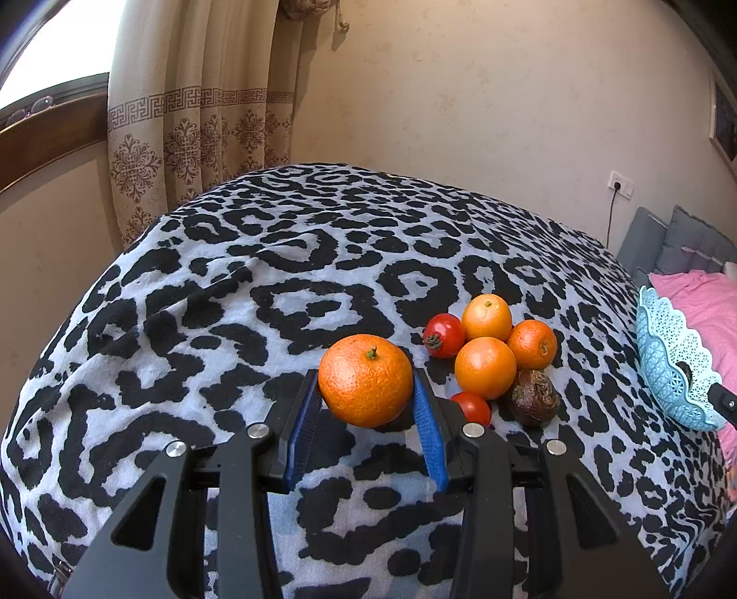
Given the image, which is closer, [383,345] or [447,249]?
[383,345]

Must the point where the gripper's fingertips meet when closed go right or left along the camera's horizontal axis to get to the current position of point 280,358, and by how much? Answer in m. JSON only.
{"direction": "left", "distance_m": 0.050}

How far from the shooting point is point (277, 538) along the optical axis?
86mm

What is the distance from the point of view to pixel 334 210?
318 mm

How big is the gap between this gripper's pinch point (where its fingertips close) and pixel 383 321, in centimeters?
7.3

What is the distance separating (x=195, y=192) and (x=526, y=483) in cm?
67.7

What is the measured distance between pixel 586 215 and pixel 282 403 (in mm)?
1456

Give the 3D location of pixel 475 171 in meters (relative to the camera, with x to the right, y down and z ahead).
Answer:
(0.451, -0.544, 1.014)

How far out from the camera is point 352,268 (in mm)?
236

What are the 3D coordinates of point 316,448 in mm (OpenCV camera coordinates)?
(-24, 71, 125)

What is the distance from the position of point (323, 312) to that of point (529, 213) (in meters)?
0.464

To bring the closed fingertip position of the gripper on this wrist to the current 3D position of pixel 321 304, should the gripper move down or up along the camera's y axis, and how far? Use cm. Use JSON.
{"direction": "up", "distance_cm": 3.5}

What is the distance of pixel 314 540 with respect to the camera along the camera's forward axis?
0.089 meters

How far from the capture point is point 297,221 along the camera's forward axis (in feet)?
0.911

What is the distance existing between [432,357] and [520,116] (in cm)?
117.4

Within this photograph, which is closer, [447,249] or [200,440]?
[200,440]

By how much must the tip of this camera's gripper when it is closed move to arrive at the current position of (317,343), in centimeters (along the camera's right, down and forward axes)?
(-3.0, -1.0, 4.5)

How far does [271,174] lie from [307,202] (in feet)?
0.367

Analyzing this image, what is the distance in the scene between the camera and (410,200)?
37.8 centimetres

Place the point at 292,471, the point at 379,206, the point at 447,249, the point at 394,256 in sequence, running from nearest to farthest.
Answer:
the point at 292,471 < the point at 394,256 < the point at 447,249 < the point at 379,206

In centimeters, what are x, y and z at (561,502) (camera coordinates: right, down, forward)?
(4.7, 4.8, 4.3)

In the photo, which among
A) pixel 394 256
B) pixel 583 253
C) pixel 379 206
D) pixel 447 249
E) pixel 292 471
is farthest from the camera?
pixel 583 253

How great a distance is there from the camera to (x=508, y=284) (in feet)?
0.842

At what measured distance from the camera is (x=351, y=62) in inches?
32.58

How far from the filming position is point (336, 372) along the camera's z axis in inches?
4.16

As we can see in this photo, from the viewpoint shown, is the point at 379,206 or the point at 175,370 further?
the point at 379,206

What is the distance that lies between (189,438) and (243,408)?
0.036 metres
